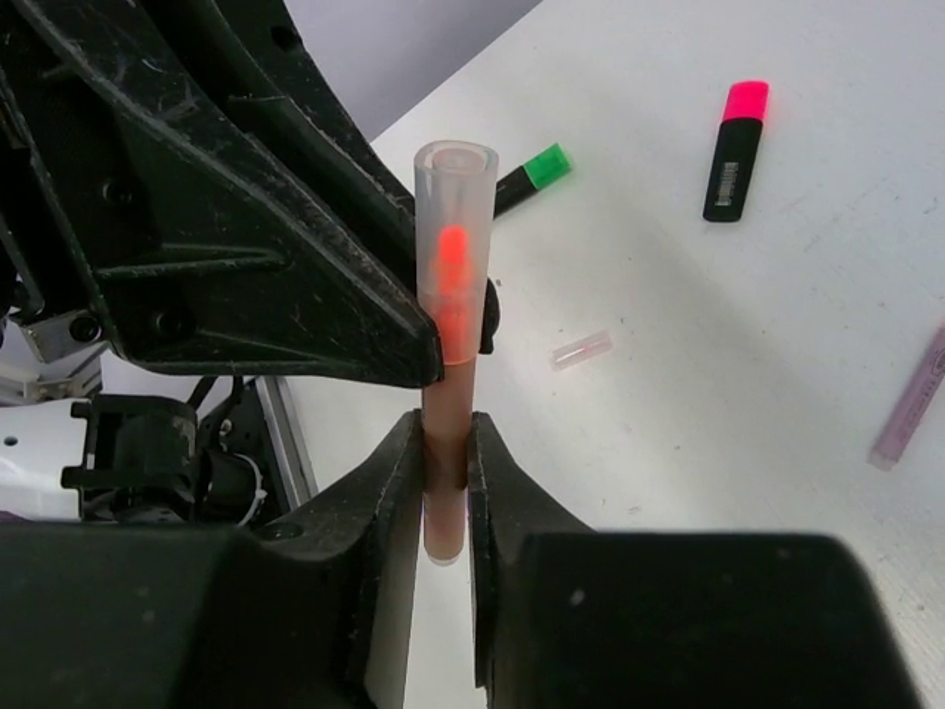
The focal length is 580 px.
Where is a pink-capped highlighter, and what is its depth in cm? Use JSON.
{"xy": [734, 148], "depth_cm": 38.3}
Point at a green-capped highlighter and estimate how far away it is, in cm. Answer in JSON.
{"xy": [532, 175], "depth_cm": 45.8}
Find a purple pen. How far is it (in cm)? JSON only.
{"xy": [908, 399], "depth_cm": 29.3}
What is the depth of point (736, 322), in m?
0.355
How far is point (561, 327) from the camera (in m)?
0.412
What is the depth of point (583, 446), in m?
0.371
